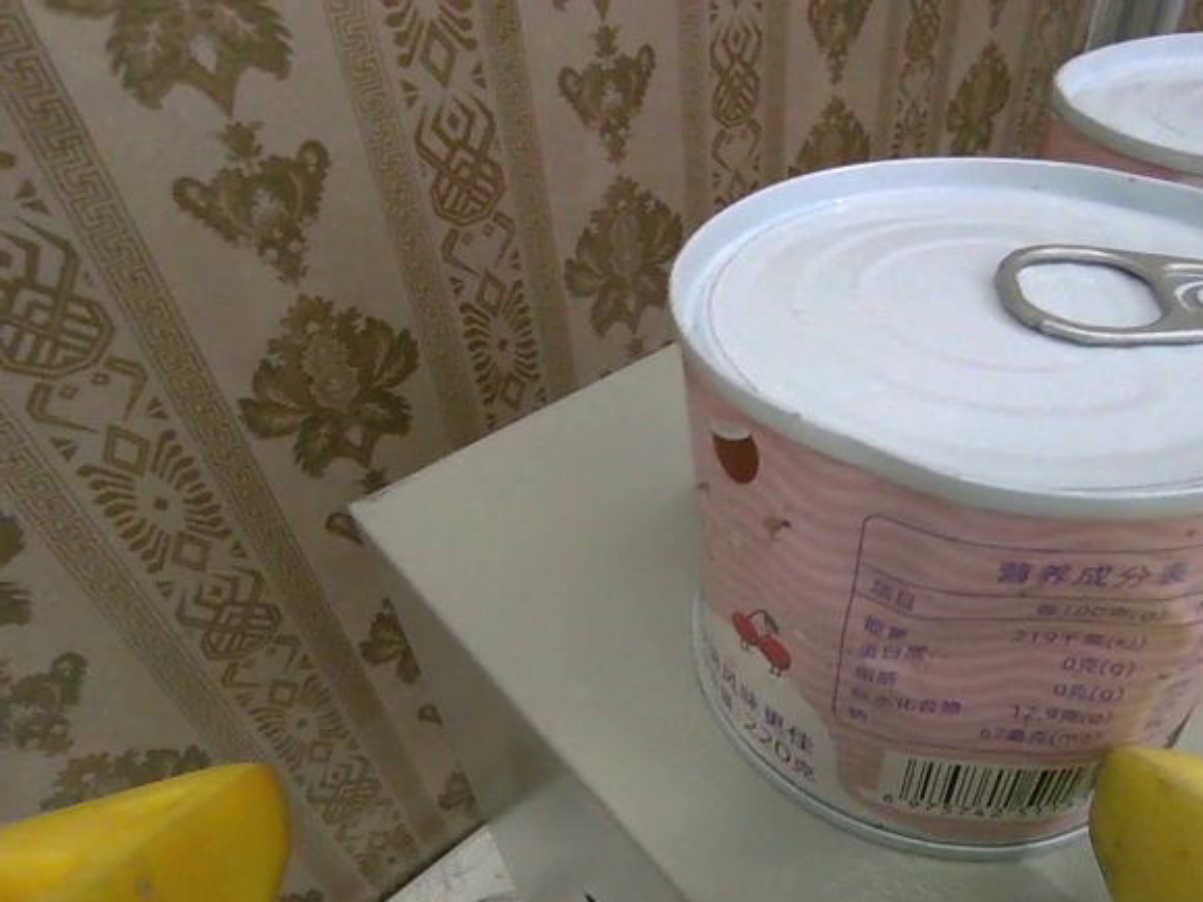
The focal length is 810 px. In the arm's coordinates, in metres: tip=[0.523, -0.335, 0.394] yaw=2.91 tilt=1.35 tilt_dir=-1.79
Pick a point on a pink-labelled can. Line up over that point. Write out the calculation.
Pink-labelled can: pixel (1012, 476)
Spot straight below the gripper: (696, 871)
Gap right in the image ≈ 0.029 m
Gap up in the image ≈ 0.002 m
Image right, in the arm's axes = (cos(yaw), sin(yaw)) = (cos(2.91), sin(2.91)) = (-0.973, 0.230)
Image up, in the arm's axes = (-sin(yaw), cos(yaw)) = (-0.230, -0.973)
Move = gap right × image right + gap up × image up = 0.029 × (-0.973, 0.230) + 0.002 × (-0.230, -0.973) = (-0.029, 0.005) m
New position = tip + move = (0.523, -0.335) + (-0.029, 0.005) = (0.494, -0.330) m
Distance to move = √((-0.029)² + 0.005²) = 0.029 m
Lined up before the move (within 0.02 m)? 0.029 ≥ 0.02, so no
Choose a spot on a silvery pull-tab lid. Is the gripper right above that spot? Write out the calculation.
Silvery pull-tab lid: pixel (1189, 289)
Spot straight below the gripper: (696, 871)
Gap right in the image ≈ 0.059 m
Gap up in the image ≈ 0.032 m
Image right, in the arm's axes = (cos(yaw), sin(yaw)) = (cos(2.91), sin(2.91)) = (-0.973, 0.230)
Image up, in the arm's axes = (-sin(yaw), cos(yaw)) = (-0.230, -0.973)
Move = gap right × image right + gap up × image up = 0.059 × (-0.973, 0.230) + 0.032 × (-0.230, -0.973) = (-0.065, -0.018) m
New position = tip + move = (0.523, -0.335) + (-0.065, -0.018) = (0.458, -0.353) m
Distance to move = √((-0.065)² + (-0.018)²) = 0.067 m
Lined up (within 0.02 m)? 0.067 ≥ 0.02, so no
